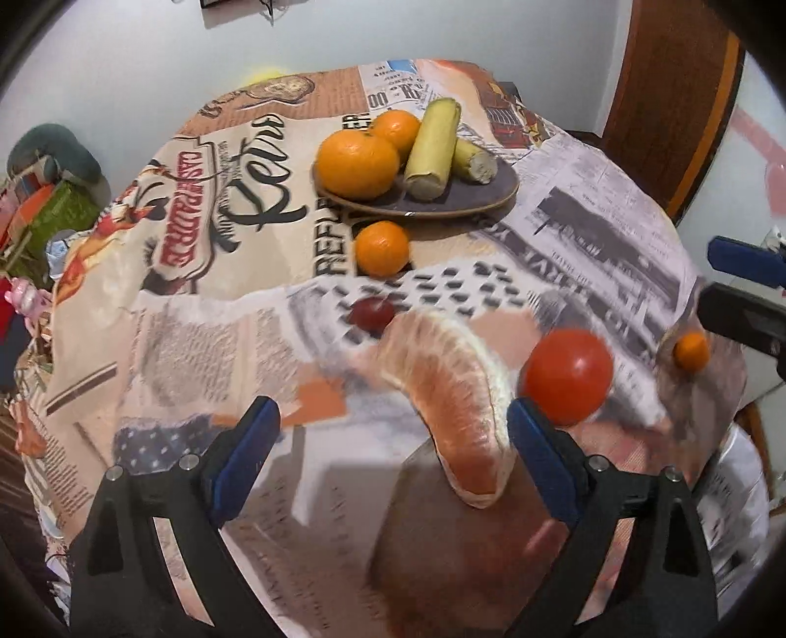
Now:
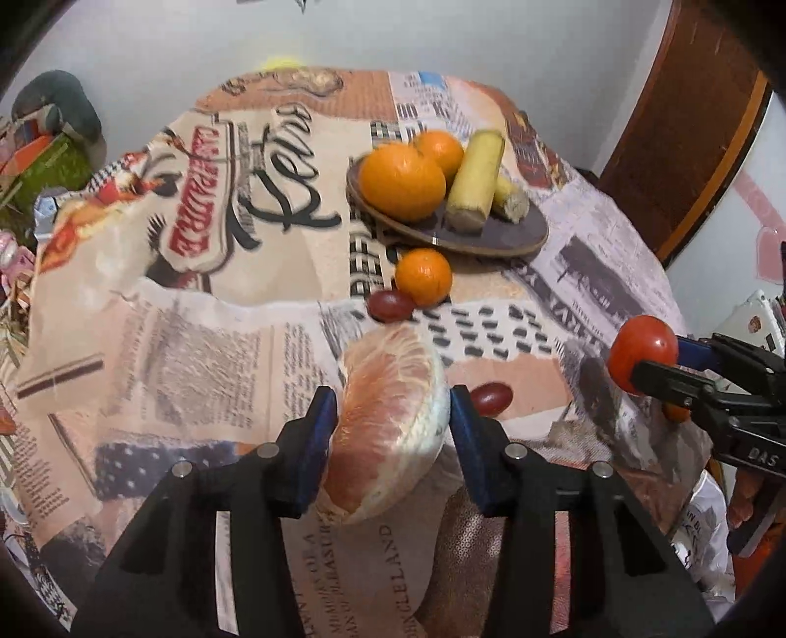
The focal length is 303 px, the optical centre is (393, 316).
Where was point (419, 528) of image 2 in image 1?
[372, 491]
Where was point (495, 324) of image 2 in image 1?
[460, 284]
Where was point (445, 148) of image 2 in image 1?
[400, 126]
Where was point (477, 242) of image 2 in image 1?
[439, 207]
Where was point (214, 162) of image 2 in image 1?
[199, 181]
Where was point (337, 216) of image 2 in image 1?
[304, 208]
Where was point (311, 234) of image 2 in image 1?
[281, 228]
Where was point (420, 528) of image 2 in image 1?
[373, 491]
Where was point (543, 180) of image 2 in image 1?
[520, 141]
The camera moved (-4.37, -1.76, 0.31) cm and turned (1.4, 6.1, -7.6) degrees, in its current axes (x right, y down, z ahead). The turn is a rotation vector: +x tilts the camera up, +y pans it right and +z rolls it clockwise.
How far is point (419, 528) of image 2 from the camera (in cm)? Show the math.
Same point in image 1: (372, 491)
Lens distortion: too large to triangulate
Depth ≈ 11.1 cm
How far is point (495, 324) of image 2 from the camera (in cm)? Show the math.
Same point in image 1: (460, 284)
Lens distortion: small
Corrected for the turn = (460, 284) rotated by (-1.4, -6.1, 7.6) degrees = (430, 299)
Disparity in x = 430 - 495 = -65 px
Pixels from centre = 430 - 393 = 37 px
Depth = (focal length × move right - pixels from centre × move ahead) / disparity = (303 × (-4.37) - 37 × 0.31) / (-65) = (-1324.11 - 11.47) / (-65) = -1335.58 / (-65) = 20.5 cm
